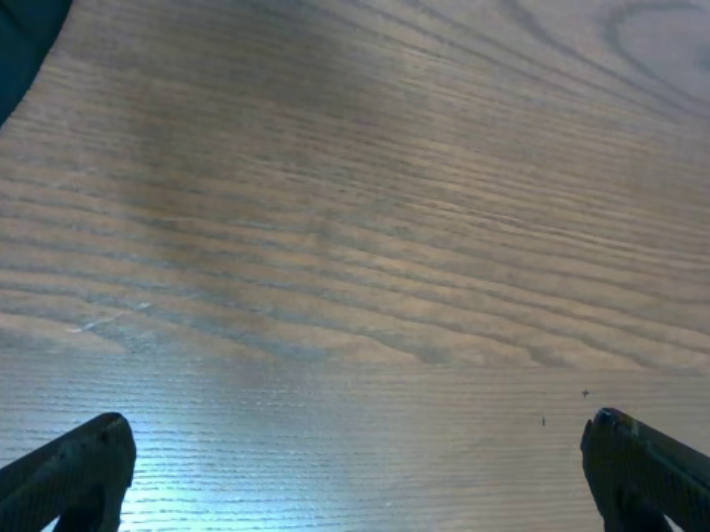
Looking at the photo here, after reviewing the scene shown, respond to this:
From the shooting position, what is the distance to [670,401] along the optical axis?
1.156 ft

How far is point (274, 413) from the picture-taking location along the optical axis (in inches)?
10.30

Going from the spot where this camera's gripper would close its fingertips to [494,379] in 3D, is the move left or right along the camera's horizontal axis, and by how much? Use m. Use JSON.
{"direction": "right", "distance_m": 0.089}

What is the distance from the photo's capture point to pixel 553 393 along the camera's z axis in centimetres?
32.0

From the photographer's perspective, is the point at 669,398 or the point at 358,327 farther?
the point at 669,398

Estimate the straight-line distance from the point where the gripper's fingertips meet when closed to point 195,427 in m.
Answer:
0.18

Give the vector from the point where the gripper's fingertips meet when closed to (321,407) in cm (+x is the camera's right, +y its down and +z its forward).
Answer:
(-1.9, 4.5, 17.5)

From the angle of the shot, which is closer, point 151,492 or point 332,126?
point 151,492

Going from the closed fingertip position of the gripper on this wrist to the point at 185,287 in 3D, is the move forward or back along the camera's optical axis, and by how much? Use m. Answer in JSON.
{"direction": "forward", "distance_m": 0.155}

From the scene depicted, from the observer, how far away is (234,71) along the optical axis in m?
0.26

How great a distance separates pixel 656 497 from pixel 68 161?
10.32 inches

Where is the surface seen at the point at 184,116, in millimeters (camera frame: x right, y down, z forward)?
(-90, -79, 253)

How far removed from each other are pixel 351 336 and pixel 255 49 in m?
0.17

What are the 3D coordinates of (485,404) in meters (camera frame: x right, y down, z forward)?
(0.083, 0.088, 0.303)

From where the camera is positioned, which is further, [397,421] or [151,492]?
[397,421]

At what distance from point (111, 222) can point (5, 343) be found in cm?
7.3

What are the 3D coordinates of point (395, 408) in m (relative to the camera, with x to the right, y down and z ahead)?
(0.024, 0.084, 0.284)

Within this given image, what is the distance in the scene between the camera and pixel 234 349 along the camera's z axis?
256 millimetres

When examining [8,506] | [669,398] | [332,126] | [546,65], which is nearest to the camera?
[8,506]

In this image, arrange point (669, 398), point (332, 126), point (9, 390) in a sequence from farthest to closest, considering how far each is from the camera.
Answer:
point (669, 398)
point (332, 126)
point (9, 390)

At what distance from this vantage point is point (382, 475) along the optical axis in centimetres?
28.0

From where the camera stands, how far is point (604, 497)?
88mm

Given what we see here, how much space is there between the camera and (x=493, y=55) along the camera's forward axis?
0.32 metres

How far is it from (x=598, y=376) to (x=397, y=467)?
15.9 cm

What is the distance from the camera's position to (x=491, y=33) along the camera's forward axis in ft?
1.04

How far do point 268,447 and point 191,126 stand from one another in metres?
0.18

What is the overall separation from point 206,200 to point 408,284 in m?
0.12
